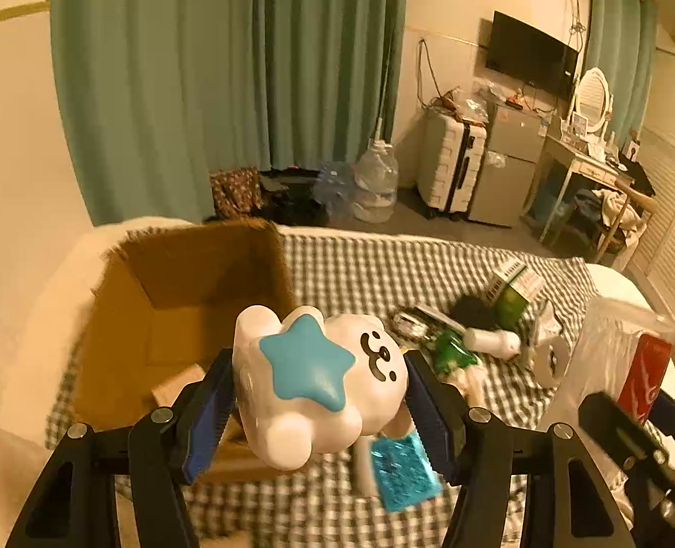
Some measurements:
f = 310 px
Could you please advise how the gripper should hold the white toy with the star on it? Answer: Please hold it gently but securely around its middle so that it is neither squashed nor dropped.
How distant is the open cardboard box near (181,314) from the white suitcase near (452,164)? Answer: Around 158.2 cm.
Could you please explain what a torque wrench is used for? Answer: A torque wrench is used to tighten a nut or bolt to a specific torque.
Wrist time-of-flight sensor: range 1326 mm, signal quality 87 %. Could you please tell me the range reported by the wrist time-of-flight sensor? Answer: The wrist time-of-flight sensor reports a range of 1326 mm.
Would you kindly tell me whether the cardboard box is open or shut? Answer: The cardboard box is open at the top.
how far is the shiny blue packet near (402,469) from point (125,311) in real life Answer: Around 39.0 cm.
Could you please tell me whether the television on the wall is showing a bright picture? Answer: No, the television screen is dark.
